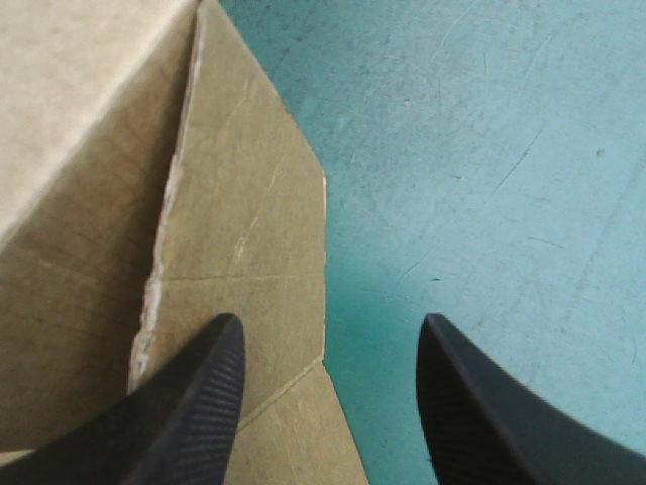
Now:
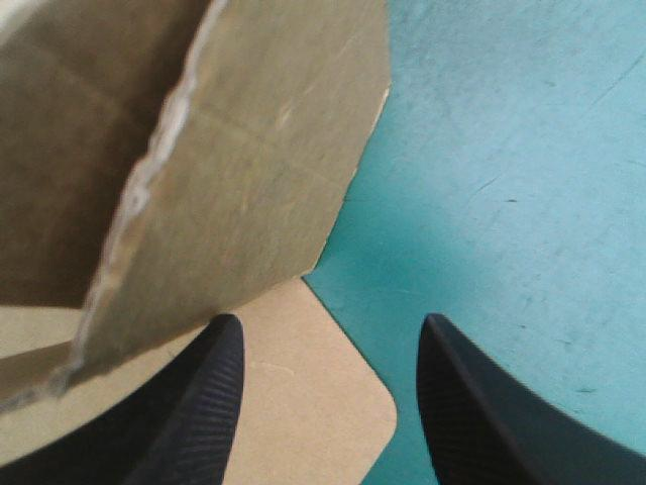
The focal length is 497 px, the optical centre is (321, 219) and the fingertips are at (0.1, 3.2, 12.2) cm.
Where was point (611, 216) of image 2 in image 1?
[520, 287]
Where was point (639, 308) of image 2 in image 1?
[554, 368]
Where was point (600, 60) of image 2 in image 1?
[494, 155]
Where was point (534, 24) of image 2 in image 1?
[438, 129]
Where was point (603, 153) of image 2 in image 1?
[506, 232]
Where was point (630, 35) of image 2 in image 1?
[517, 133]
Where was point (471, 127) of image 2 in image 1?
[395, 218]
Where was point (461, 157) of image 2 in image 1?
[389, 244]
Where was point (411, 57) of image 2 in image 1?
[339, 161]
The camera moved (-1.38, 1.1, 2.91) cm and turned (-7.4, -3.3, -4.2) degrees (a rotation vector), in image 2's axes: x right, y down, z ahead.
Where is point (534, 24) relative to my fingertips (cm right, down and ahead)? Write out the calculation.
Match in image 1: (438, 129)
Lens distortion: small
Without the rotation = (438, 129) rotated by (7.4, 3.3, 4.2) degrees = (482, 69)
Shift in x = 482 - 534 = -52 px
Pixels from centre = 482 - 321 = 161 px
Depth = (focal length * move right - pixels from centre * move ahead) / shift = (497 * (-1.38) - 161 * 2.91) / (-52) = (-685.86 - 468.51) / (-52) = -1154.37 / (-52) = 22.2 cm
Right of the camera: about 9.4 cm
Down from the camera: about -8.6 cm
Offset = (right, down, depth) - fingertips = (9.4, -8.6, 22.2) - (0.1, 3.2, 12.2) = (9.3, -11.8, 10.0) cm
Would the fingertips close on that exact spot? no
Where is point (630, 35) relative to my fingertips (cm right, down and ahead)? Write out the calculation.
Match in image 1: (517, 133)
Lens distortion: small
Without the rotation = (517, 133) rotated by (7.4, 3.3, 4.2) degrees = (566, 79)
Shift in x = 566 - 630 = -64 px
Pixels from centre = 566 - 321 = 245 px
Depth = (focal length * move right - pixels from centre * move ahead) / shift = (497 * (-1.38) - 245 * 2.91) / (-64) = (-685.86 - 712.95) / (-64) = -1398.81 / (-64) = 21.9 cm
Right of the camera: about 13.4 cm
Down from the camera: about -8.0 cm
Offset = (right, down, depth) - fingertips = (13.4, -8.0, 21.9) - (0.1, 3.2, 12.2) = (13.3, -11.2, 9.7) cm
Would the fingertips close on that exact spot? no
